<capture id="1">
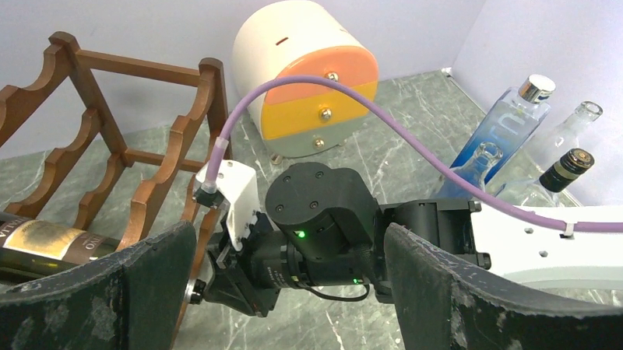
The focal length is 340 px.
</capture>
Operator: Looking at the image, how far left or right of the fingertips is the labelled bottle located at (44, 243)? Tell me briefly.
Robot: Should be 11 inches left.
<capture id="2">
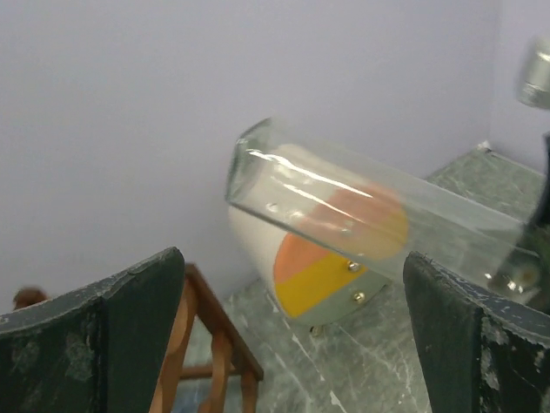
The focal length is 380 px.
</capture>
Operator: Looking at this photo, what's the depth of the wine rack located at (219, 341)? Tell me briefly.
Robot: Roughly 19 inches from the viewpoint.
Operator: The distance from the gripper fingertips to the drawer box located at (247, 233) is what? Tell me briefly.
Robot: Around 16 inches to the drawer box located at (247, 233).
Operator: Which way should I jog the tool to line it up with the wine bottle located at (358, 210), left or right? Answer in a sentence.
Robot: Pretty sure it's right.
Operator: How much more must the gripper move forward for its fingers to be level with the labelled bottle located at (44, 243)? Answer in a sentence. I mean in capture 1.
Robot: I'd say 4 inches.
